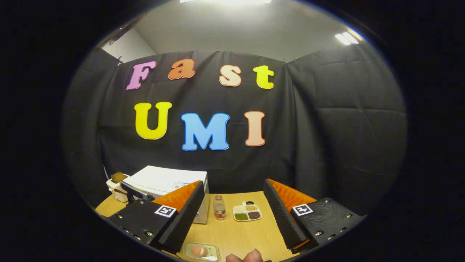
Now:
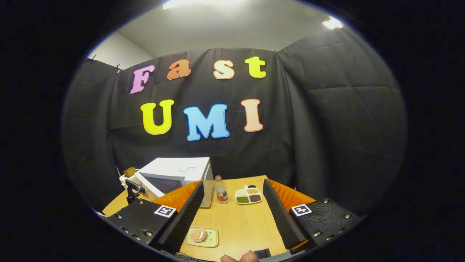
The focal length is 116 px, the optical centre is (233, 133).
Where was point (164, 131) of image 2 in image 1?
[158, 137]
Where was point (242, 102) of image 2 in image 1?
[246, 114]
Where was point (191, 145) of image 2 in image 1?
[186, 155]
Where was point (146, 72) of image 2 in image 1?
[147, 69]
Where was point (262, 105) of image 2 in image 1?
[266, 119]
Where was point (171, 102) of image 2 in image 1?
[169, 105]
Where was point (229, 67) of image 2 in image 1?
[236, 73]
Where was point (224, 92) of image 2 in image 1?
[227, 100]
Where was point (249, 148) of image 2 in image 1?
[248, 163]
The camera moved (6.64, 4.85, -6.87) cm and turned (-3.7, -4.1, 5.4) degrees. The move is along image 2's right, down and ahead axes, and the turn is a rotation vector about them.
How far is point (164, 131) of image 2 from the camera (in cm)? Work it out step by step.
Match in image 1: (158, 137)
Lens distortion: too large to triangulate
Depth ≈ 81.5 cm
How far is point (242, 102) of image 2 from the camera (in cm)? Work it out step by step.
Match in image 1: (246, 114)
Lens distortion: too large to triangulate
Depth ≈ 90.2 cm
